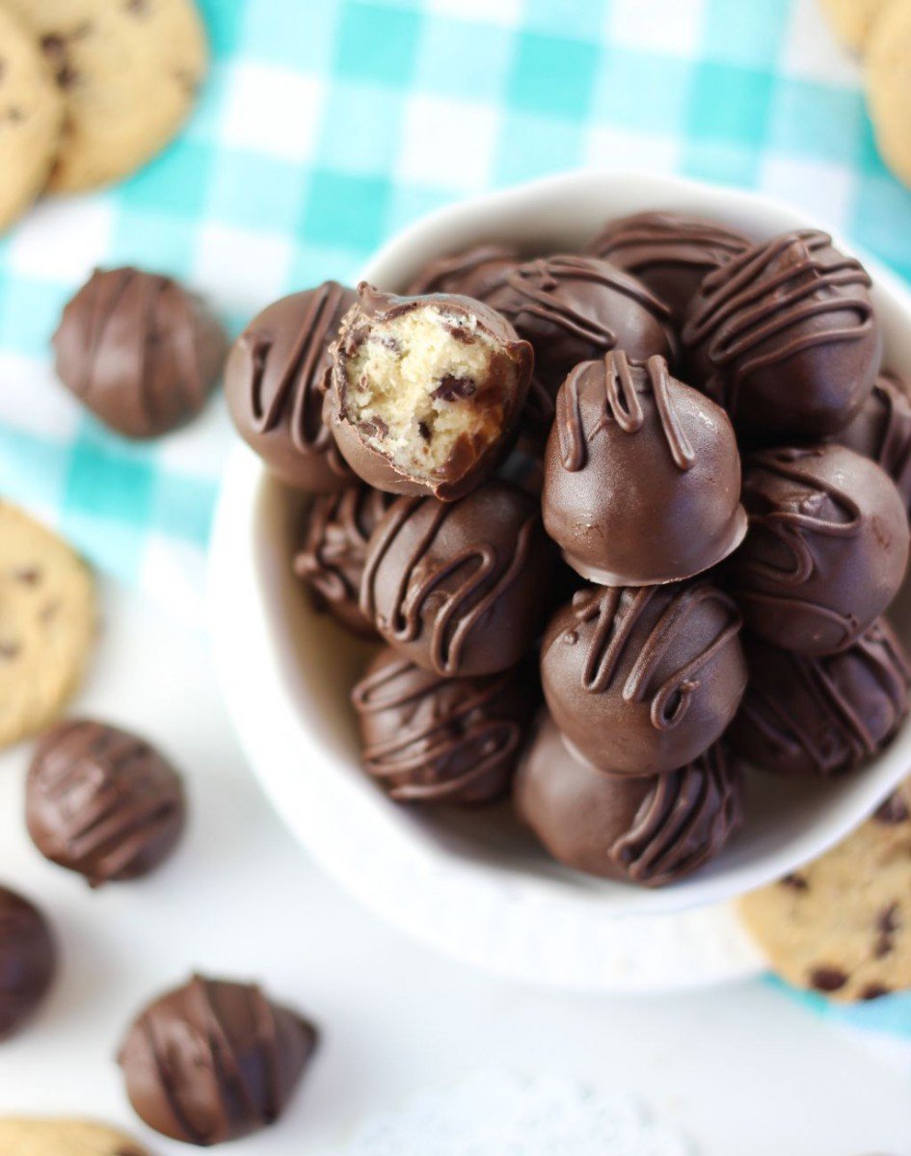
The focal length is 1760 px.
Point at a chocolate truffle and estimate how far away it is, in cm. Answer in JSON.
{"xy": [640, 474], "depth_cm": 25.9}
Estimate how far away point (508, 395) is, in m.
0.270
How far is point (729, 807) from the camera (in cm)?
31.0
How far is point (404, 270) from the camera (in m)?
0.322
